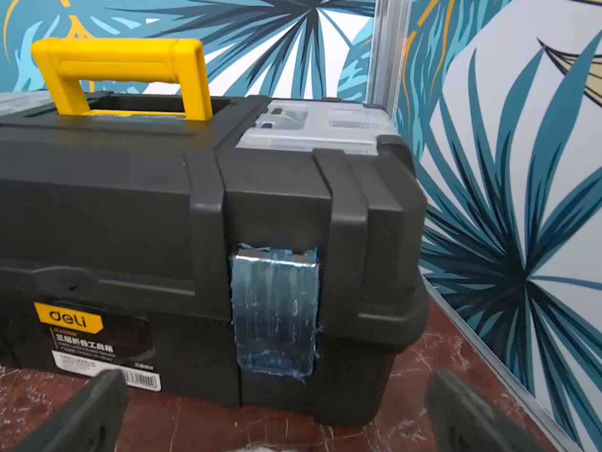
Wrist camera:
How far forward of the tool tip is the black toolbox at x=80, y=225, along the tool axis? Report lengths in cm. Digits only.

9.8

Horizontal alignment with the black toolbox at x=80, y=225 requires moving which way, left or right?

left

